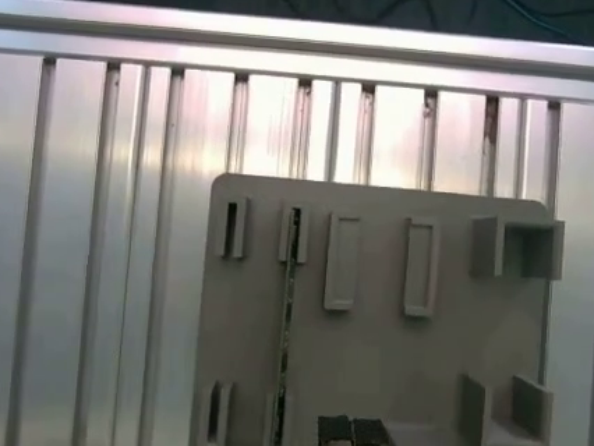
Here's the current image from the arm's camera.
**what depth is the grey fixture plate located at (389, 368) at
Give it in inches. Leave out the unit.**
13.0

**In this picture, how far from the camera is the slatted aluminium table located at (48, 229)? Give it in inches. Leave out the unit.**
13.4

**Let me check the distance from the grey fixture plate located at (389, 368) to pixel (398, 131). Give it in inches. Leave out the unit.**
5.7

